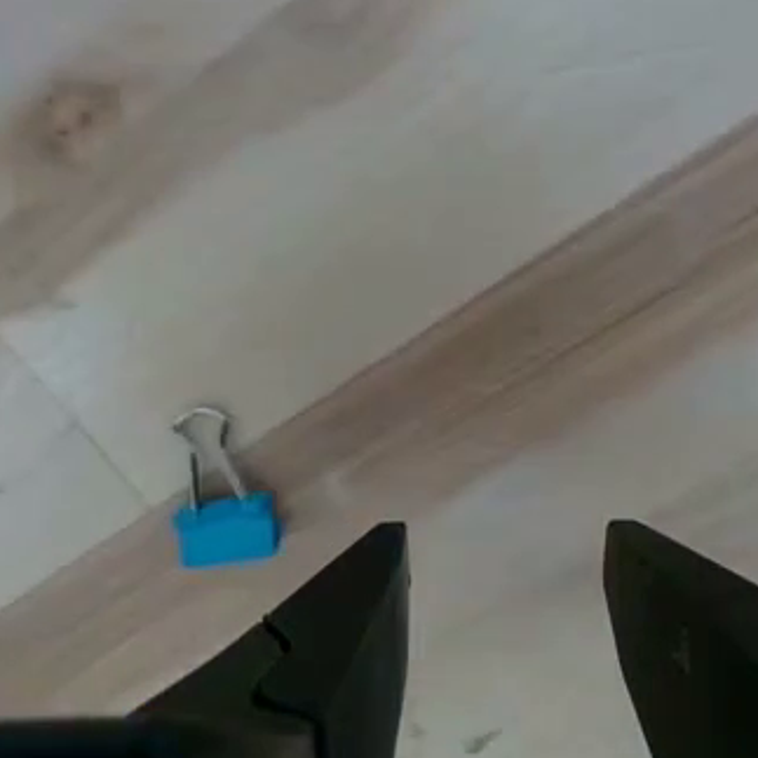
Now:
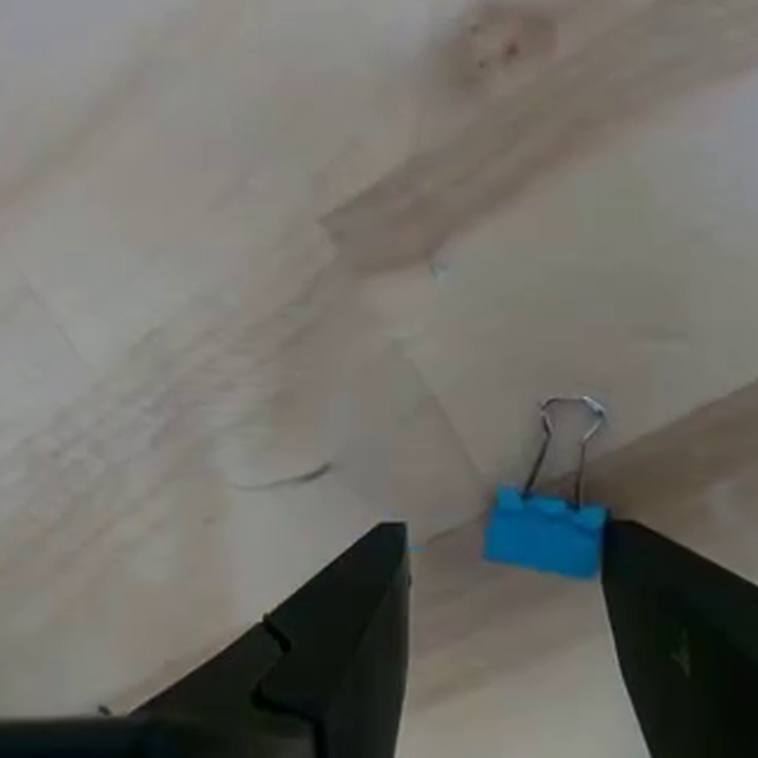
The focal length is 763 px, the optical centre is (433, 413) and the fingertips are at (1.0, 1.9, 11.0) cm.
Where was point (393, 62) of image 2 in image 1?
out of view
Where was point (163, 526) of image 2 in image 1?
out of view
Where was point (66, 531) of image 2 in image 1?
out of view
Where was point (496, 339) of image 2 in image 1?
[123, 366]
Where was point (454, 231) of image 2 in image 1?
[66, 277]
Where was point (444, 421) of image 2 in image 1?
[90, 440]
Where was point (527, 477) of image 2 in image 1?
[192, 487]
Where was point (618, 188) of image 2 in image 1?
[201, 230]
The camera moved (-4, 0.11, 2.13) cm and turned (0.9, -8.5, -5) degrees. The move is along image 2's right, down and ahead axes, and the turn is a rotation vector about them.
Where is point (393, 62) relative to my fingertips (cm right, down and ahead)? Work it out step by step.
In image 1: out of view, so can't triangulate
Depth by eye ≈ 9.8 cm
Right of the camera = (x - centre x) × depth / focal length = (393 - 433) × 9.8 / 763 = -0.5 cm
Down from the camera = (y - centre y) × depth / focal length = (62 - 413) × 9.8 / 763 = -4.5 cm
Offset = (right, down, depth) - fingertips = (-0.5, -4.5, 9.8) - (1.0, 1.9, 11.0) = (-1.5, -6.4, -1.2) cm
Between the fingers? no
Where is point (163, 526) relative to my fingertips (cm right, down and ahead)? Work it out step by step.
In image 1: out of view, so can't triangulate
Depth by eye ≈ 12.5 cm
Right of the camera = (x - centre x) × depth / focal length = (163 - 433) × 12.5 / 763 = -4.4 cm
Down from the camera = (y - centre y) × depth / focal length = (526 - 413) × 12.5 / 763 = 1.9 cm
Offset = (right, down, depth) - fingertips = (-4.4, 1.9, 12.5) - (1.0, 1.9, 11.0) = (-5.4, 0.0, 1.5) cm
Between the fingers? no
